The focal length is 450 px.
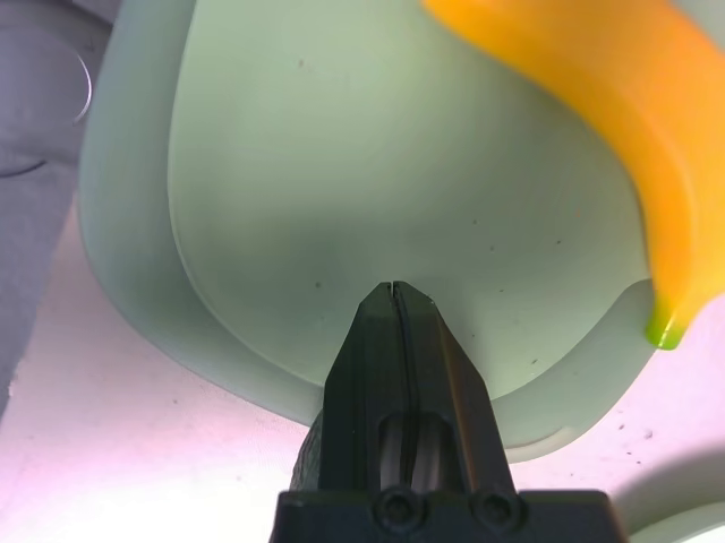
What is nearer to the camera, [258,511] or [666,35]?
[666,35]

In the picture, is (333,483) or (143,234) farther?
(143,234)

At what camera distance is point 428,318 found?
0.347 feet

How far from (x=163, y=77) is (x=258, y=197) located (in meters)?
0.043

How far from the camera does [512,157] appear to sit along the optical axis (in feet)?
0.472

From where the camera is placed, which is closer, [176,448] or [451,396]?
[451,396]

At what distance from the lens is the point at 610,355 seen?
165mm

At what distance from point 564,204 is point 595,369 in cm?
6.5

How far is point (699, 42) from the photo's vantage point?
0.400ft

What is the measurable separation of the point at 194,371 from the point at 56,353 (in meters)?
0.048

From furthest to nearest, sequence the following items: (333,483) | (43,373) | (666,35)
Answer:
(43,373)
(666,35)
(333,483)

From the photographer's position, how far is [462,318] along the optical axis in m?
0.145

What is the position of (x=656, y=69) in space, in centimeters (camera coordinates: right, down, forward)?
(8.6, -5.8, 12.6)

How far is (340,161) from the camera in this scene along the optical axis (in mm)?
129

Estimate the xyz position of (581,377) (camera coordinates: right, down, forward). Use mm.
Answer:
(85, 40, 166)

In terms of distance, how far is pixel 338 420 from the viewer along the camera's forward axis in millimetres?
83

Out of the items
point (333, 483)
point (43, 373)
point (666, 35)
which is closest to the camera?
point (333, 483)

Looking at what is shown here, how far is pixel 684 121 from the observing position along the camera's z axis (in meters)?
0.129

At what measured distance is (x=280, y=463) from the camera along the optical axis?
0.555 ft

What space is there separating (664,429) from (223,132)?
19.5cm

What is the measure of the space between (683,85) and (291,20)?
0.114m

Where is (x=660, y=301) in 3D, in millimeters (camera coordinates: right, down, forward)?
(106, 11, 154)
